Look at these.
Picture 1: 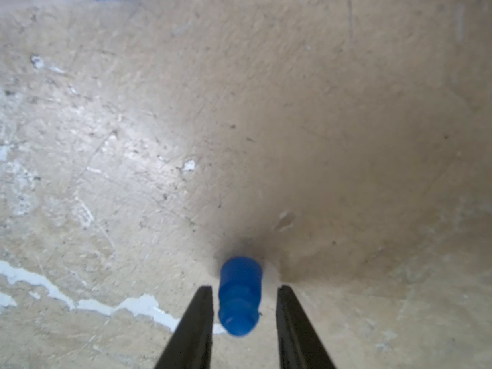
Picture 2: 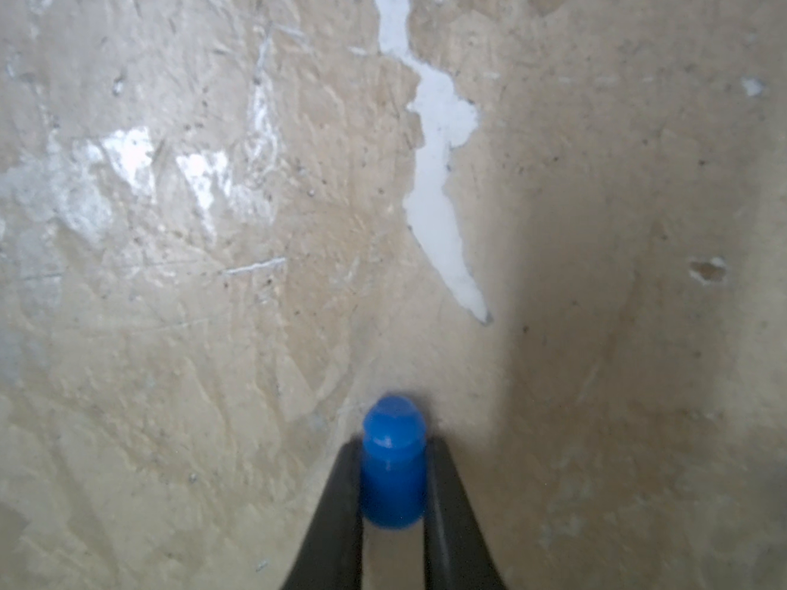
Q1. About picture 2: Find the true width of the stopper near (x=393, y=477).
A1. About 1.4 centimetres

